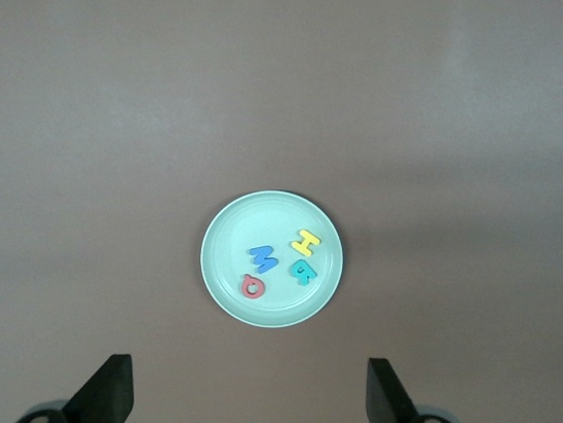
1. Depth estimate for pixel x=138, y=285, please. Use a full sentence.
The scene depth at pixel x=138, y=285 is 587 millimeters.
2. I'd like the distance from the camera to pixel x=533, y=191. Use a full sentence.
Looking through the camera, pixel x=533, y=191 is about 572 millimeters away.
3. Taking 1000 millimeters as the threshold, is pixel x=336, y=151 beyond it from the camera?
No.
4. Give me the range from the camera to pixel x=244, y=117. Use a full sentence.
Measured from the camera, pixel x=244, y=117 is 550 millimeters away.
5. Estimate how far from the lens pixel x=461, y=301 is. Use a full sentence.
The camera is separated from pixel x=461, y=301 by 597 millimeters.
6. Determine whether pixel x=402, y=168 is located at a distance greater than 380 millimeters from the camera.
Yes.
